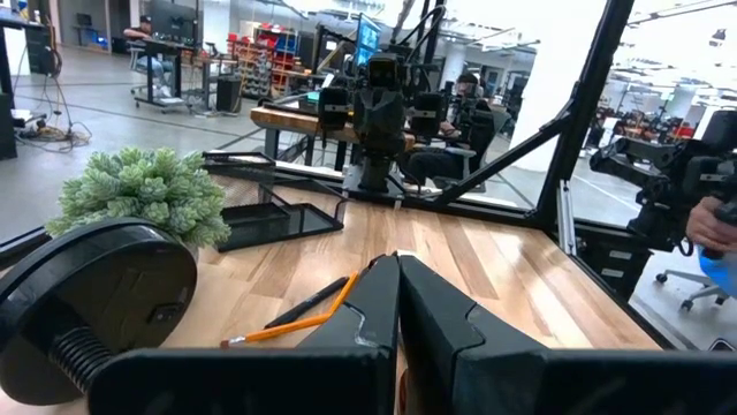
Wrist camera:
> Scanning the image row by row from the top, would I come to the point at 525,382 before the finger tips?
no
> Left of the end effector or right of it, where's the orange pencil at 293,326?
left
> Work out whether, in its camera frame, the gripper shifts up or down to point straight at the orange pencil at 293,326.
down
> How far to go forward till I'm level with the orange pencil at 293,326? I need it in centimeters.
19.1 centimetres
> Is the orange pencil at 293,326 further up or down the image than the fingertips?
down
